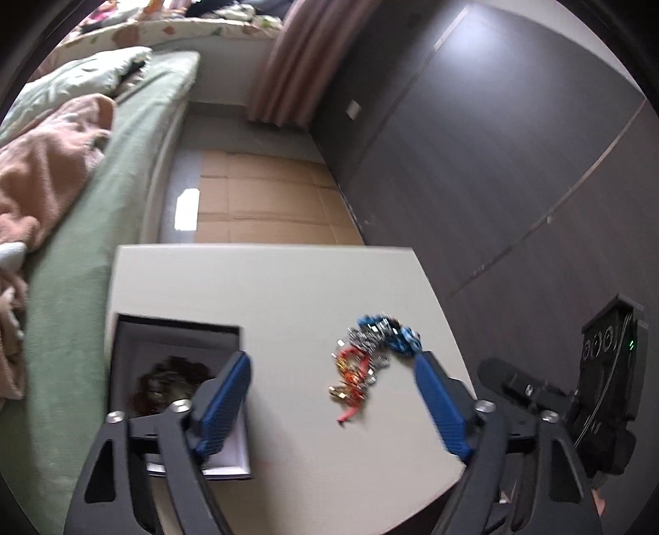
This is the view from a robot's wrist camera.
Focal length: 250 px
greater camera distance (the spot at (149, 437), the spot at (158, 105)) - the spot at (158, 105)
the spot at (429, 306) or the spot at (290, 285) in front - the spot at (290, 285)
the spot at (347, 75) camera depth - 107.9 cm
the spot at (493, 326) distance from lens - 59.9 cm
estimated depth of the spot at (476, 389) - 62.9 cm
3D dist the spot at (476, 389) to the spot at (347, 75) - 162.2 cm
